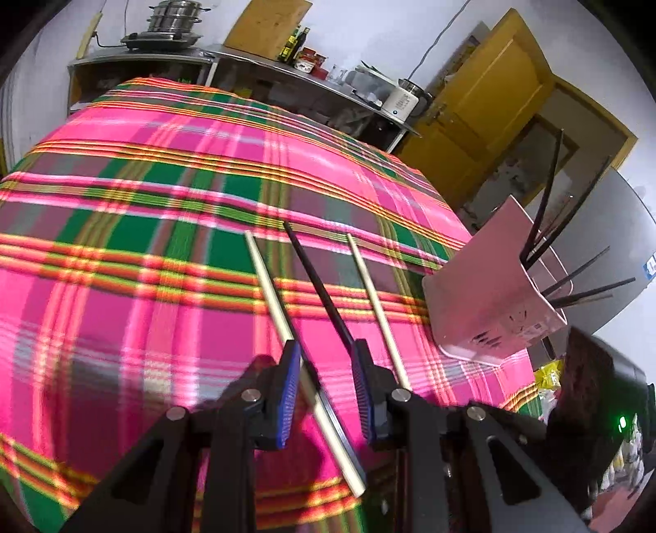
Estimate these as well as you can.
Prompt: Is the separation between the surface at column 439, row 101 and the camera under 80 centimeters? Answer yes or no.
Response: no

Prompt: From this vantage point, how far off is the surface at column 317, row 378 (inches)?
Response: 5.8 inches

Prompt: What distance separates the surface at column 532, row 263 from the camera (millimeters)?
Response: 148 millimeters

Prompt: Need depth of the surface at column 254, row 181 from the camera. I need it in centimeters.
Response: 22.2 centimeters

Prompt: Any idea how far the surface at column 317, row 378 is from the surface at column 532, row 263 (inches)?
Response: 7.2 inches

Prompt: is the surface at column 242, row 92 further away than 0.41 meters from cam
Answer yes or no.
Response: yes

